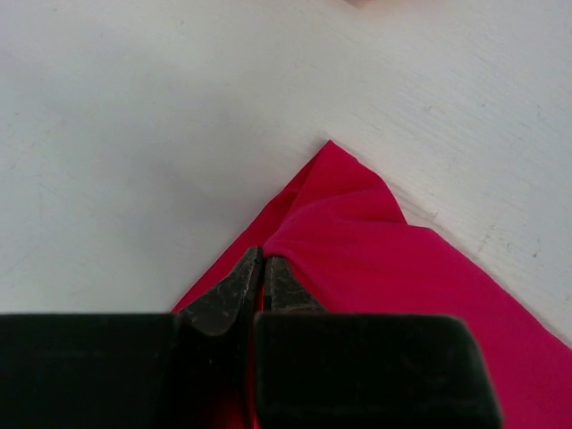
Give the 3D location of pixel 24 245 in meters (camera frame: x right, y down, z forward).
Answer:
(-0.152, 0.016, 0.207)

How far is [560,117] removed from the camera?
0.199 m

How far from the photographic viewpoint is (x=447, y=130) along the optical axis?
200 mm

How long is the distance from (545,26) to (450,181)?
9.8 cm

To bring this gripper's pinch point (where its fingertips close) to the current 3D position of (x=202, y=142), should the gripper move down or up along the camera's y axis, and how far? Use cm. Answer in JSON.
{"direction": "up", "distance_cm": 6.0}

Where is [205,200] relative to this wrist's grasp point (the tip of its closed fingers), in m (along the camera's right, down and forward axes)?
(-0.038, -0.027, 0.055)

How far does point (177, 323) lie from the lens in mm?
40

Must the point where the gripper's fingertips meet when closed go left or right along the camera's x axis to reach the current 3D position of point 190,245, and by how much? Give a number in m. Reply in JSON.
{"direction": "left", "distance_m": 0.047}

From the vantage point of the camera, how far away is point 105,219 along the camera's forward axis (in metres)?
0.205

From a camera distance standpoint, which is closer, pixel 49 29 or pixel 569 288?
pixel 49 29

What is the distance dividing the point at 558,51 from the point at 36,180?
306 millimetres

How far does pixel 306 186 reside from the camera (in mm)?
197

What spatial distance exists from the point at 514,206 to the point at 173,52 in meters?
0.216

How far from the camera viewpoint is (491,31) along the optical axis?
193mm

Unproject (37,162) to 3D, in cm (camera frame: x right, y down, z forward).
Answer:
(-14.0, -3.2, 20.1)

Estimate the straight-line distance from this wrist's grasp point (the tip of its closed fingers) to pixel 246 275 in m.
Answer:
0.041

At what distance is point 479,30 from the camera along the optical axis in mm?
193

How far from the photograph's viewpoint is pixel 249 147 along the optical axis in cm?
20.1

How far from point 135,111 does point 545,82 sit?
233 millimetres

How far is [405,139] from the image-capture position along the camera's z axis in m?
0.201

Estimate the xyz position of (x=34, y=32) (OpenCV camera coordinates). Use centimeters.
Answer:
(-13.5, -10.2, 19.2)

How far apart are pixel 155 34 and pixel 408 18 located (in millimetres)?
141

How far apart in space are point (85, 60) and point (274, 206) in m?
0.134
